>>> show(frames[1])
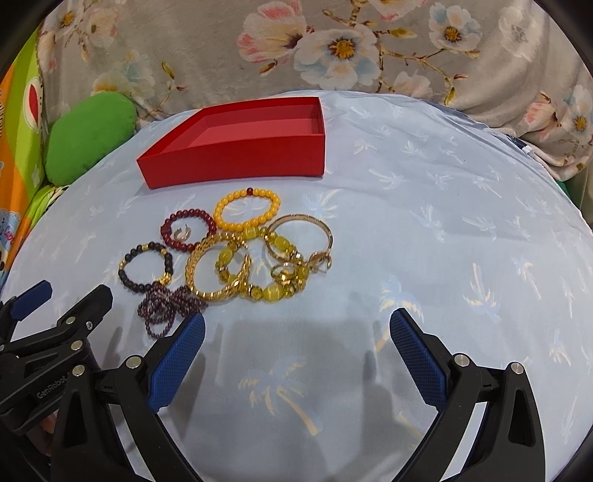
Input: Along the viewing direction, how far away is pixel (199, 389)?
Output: The distance from the camera to pixel (199, 389) is 11.3 centimetres.
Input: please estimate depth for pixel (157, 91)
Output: Pixel (157, 91) lies at roughly 47.3 centimetres from the camera.
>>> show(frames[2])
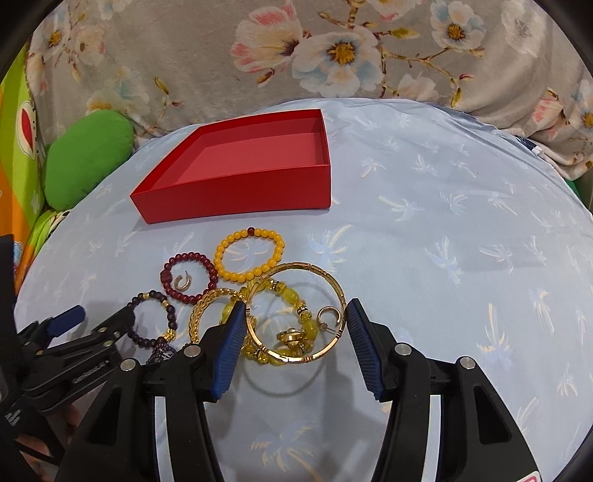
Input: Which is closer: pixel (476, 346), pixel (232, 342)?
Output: Of pixel (476, 346) and pixel (232, 342), the lower depth value goes to pixel (232, 342).
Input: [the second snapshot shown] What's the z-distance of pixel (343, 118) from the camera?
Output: Seen from the camera, pixel (343, 118) lies at a depth of 39.6 centimetres.
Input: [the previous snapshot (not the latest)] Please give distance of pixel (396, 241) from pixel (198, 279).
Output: The direct distance between pixel (396, 241) and pixel (198, 279) works out to 16.6 centimetres.
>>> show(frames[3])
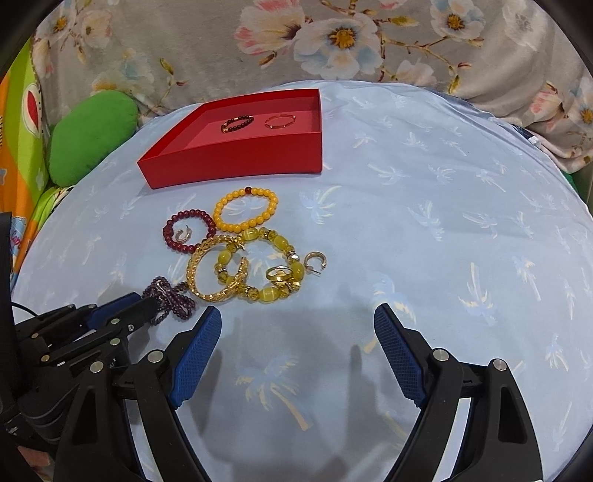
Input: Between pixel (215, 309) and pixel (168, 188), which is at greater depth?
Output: Checking pixel (215, 309) against pixel (168, 188), the farther from the camera turns out to be pixel (168, 188).
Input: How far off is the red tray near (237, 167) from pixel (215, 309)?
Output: Between pixel (215, 309) and the red tray near (237, 167), the distance is 18.5 centimetres.
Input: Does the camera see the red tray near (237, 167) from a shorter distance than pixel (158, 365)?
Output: No
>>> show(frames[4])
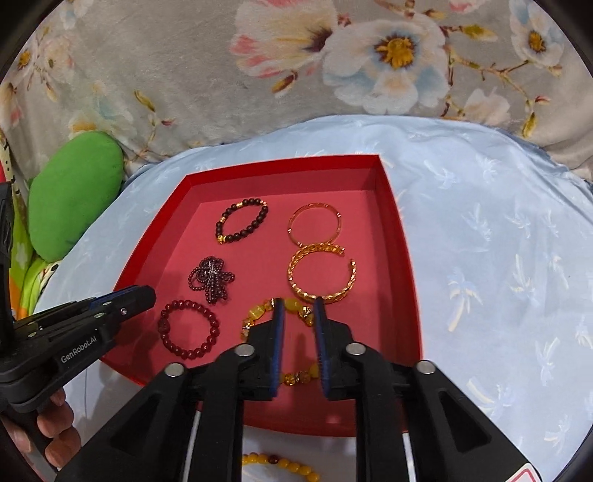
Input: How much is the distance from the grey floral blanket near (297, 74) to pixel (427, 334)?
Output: A string stretched from the grey floral blanket near (297, 74) to pixel (427, 334) would measure 40.1 centimetres.
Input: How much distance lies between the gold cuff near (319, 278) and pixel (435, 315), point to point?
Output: The 3D distance between the gold cuff near (319, 278) and pixel (435, 315) comes to 10.2 centimetres.
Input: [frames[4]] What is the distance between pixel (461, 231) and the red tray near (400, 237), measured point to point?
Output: A string stretched from pixel (461, 231) to the red tray near (400, 237) would measure 10.7 centimetres.
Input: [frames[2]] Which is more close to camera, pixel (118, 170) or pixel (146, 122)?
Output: In the depth comparison of pixel (118, 170) and pixel (146, 122), the closer one is pixel (118, 170).
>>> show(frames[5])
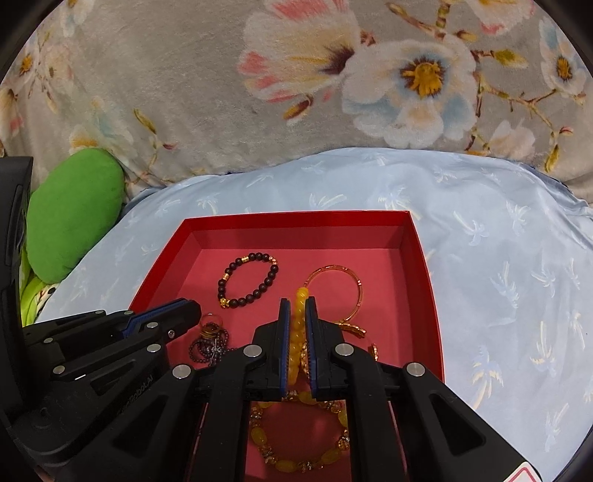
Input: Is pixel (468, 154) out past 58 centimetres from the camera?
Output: No
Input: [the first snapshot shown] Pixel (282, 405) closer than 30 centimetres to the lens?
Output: Yes
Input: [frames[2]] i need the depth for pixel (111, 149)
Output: The picture puts pixel (111, 149) at a depth of 43.6 centimetres.
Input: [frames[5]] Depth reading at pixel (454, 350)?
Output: Seen from the camera, pixel (454, 350) lies at a depth of 13.7 centimetres.
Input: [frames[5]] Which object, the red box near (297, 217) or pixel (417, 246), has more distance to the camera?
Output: Ranking the red box near (297, 217) and pixel (417, 246) by depth, the farther comes out as the red box near (297, 217).
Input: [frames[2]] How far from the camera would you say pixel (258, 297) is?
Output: From the lens, pixel (258, 297) is about 17.8 centimetres away.
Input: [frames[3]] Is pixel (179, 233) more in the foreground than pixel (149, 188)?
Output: Yes
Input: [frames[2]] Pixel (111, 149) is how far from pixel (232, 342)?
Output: From pixel (232, 342) to pixel (111, 149) it is 68.0 centimetres.
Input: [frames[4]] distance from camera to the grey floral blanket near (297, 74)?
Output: The grey floral blanket near (297, 74) lies at roughly 30.2 centimetres from the camera.
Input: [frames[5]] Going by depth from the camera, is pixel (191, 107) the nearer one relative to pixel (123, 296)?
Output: No
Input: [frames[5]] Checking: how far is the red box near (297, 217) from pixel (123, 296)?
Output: From the red box near (297, 217) to pixel (123, 296) it is 24.5 centimetres.
